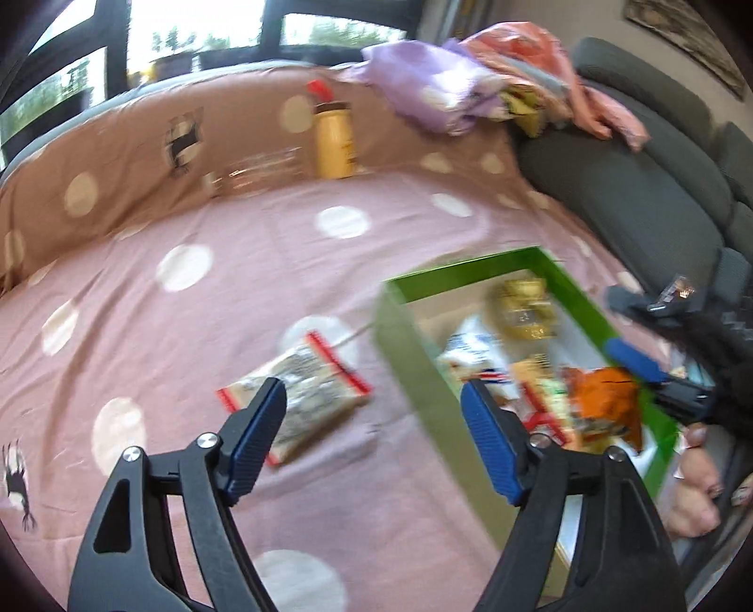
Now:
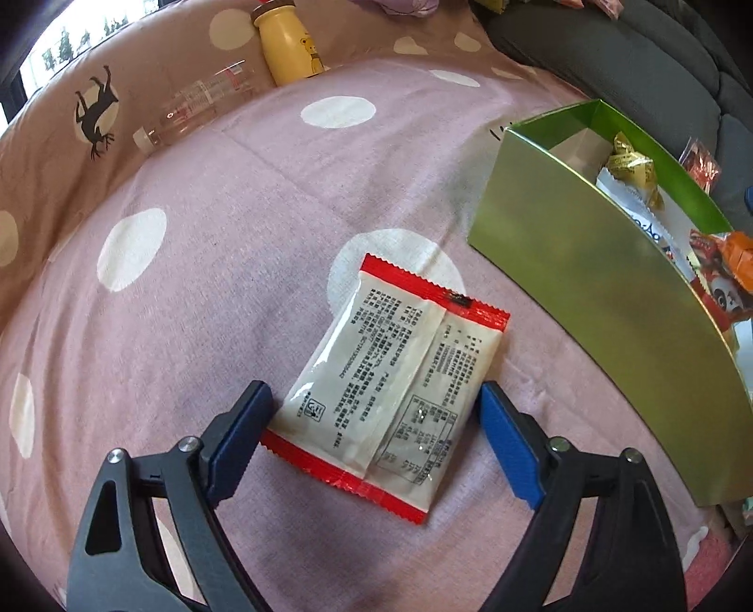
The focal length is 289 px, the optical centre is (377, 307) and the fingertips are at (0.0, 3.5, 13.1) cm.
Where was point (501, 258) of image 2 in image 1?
[392, 352]
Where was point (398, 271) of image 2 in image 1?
[322, 342]
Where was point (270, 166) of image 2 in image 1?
[281, 253]
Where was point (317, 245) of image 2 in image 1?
[287, 314]
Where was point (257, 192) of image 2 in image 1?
[267, 268]
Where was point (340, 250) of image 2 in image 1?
[297, 321]
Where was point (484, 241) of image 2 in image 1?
[383, 340]
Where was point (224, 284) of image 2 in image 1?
[231, 315]
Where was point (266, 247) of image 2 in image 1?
[260, 305]
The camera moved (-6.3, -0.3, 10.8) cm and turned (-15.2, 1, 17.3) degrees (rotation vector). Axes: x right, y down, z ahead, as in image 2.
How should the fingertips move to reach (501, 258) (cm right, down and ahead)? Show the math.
Match in image 1: (392, 352)
Lens distortion: too large to triangulate
Depth ≈ 14.1 cm
Right of the camera ≈ 6.5 cm
Down from the camera ≈ -2.6 cm
Offset = (right, down, depth) - fingertips = (6.5, -2.6, 14.1) - (0.0, 3.5, 13.1) = (6.5, -6.1, 1.0) cm
Between the fingers? no
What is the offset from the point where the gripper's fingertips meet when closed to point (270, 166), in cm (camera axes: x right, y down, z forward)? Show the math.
Match in image 1: (281, 253)
Lens distortion: too large to triangulate
Depth ≈ 18.4 cm
Right of the camera ≈ -7.9 cm
Down from the camera ≈ -10.4 cm
Offset = (right, down, depth) - fingertips = (-7.9, -10.4, 18.4) - (0.0, 3.5, 13.1) = (-7.9, -13.9, 5.3) cm
Between the fingers? no
